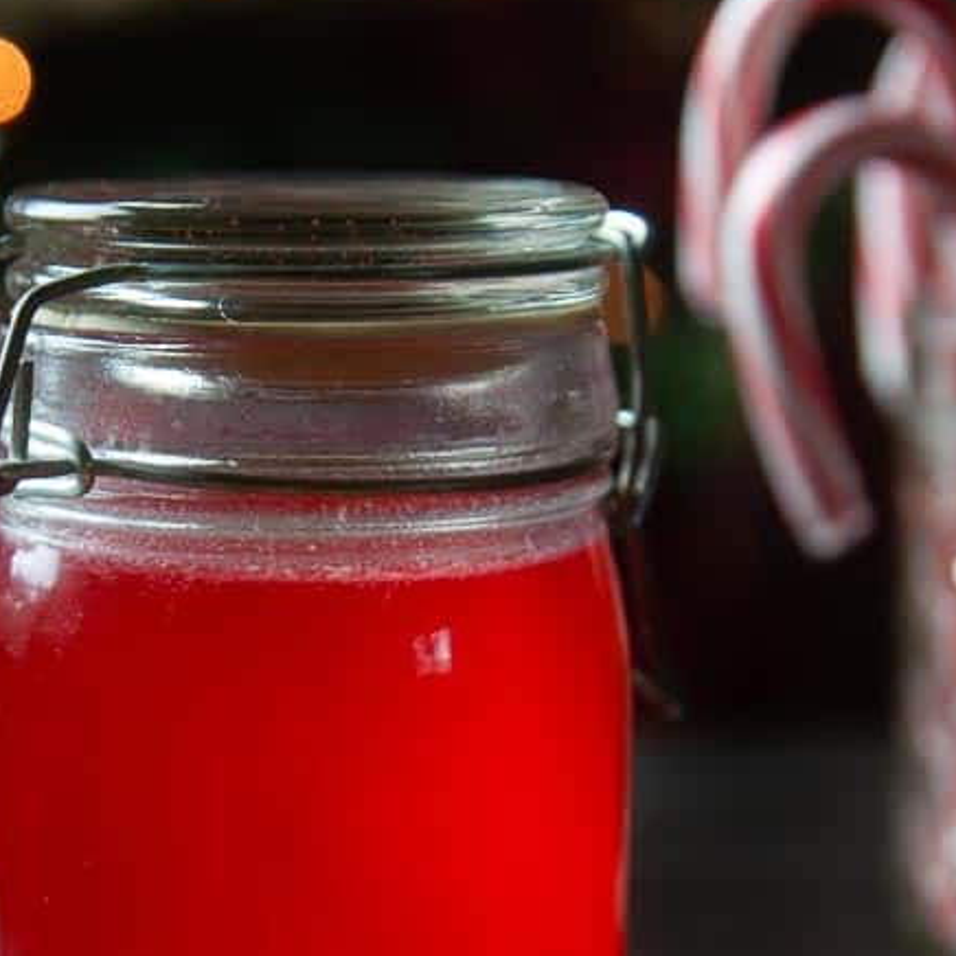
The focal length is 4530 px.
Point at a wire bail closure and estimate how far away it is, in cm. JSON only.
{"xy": [75, 465], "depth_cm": 51.6}
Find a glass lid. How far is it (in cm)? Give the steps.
Pixel: (314, 222)
Edge pixels: (7, 222), (599, 226)
Span in the image = √((599 − 7)² + (226 − 222)²) = 592 px
Physical span ≈ 6.7 cm
Depth = focal length × physical span ÷ span in the image = 4530 × 6.7 ÷ 592 = 51.3 cm
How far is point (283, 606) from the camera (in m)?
0.51
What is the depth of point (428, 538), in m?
0.52
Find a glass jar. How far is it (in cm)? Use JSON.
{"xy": [294, 783], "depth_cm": 50.8}
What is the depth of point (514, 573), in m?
0.52
